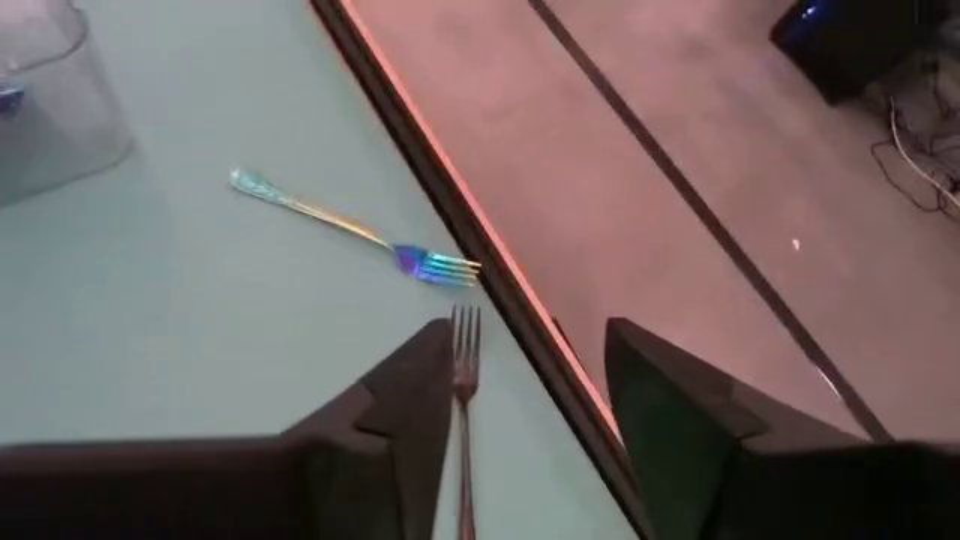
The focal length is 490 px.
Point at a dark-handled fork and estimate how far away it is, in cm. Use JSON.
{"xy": [465, 320], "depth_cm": 37.7}
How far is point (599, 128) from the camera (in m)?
1.71
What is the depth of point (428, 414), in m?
0.08
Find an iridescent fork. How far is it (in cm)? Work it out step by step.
Position in the image: (431, 267)
Edge pixels: (231, 182), (474, 281)
Apparent size = sqrt((474 - 231)**2 + (281 - 182)**2) = 262 px
Actual size ~ 20.3 cm
Depth = focal length * actual size / apparent size = 490 * 20.3 / 262 = 38.0 cm
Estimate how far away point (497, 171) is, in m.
1.51
